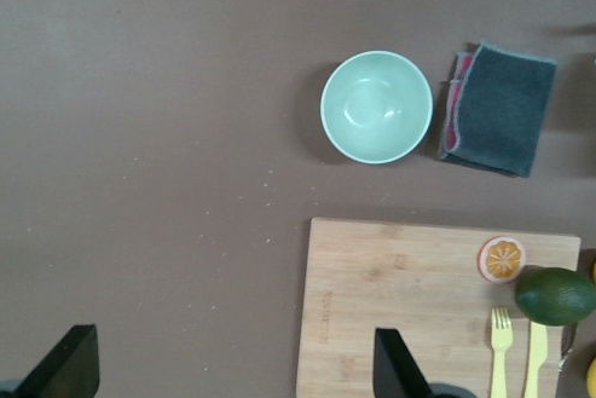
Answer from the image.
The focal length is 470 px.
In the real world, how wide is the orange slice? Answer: 5.5 cm
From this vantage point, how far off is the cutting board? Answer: 56.3 cm
